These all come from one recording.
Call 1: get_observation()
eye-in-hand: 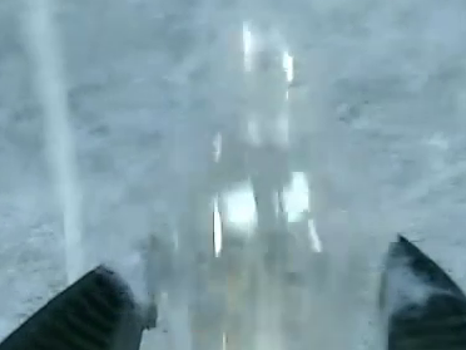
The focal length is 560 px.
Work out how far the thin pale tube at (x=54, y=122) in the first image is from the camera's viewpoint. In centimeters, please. approx. 12.0 cm
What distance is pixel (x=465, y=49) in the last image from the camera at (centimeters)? approx. 11.6 cm
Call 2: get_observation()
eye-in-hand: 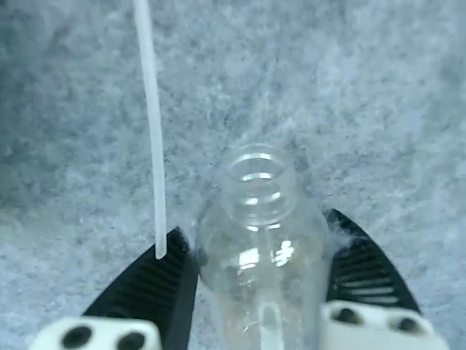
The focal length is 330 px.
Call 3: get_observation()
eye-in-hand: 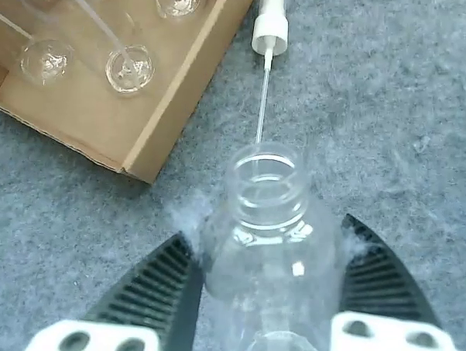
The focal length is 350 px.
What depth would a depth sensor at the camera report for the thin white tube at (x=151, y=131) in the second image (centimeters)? approx. 10.3 cm
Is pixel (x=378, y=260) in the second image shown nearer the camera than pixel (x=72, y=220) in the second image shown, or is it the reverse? pixel (x=378, y=260) in the second image shown
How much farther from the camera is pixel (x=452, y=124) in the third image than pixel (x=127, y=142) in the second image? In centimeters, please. 10.5 cm
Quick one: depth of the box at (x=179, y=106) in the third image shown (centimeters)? approx. 20.7 cm
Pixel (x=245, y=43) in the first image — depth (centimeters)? approx. 11.1 cm
